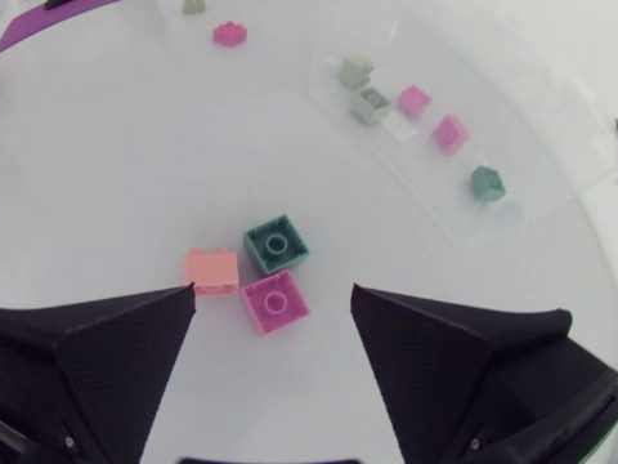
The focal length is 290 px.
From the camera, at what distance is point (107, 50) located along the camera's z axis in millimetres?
262

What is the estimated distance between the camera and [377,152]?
274 millimetres

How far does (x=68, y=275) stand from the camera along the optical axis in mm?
156

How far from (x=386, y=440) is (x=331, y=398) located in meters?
0.057

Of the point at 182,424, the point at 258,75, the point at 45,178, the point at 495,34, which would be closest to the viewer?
the point at 182,424

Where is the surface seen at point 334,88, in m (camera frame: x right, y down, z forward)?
(0.032, -0.163, 0.306)

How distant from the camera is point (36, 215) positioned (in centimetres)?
16.3

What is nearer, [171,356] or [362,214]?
[171,356]

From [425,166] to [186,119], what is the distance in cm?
24.2

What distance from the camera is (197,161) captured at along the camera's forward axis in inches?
8.74

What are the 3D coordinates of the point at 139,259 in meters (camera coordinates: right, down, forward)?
(-0.116, 0.020, 0.177)

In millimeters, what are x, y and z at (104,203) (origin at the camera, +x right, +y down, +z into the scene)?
(-156, -21, 186)

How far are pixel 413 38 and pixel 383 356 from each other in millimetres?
591

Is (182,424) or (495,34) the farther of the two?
(495,34)

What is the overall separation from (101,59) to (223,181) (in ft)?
0.864

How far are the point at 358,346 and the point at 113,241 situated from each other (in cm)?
18.8

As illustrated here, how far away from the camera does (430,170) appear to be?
0.930 ft

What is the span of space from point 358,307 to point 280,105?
23.3 cm

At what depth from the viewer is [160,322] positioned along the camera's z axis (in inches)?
2.81

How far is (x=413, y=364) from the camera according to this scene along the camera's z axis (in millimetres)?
69

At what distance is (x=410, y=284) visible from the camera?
8.70 inches

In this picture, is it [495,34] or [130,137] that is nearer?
[130,137]

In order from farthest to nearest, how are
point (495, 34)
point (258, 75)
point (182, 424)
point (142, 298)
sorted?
point (495, 34) → point (258, 75) → point (182, 424) → point (142, 298)
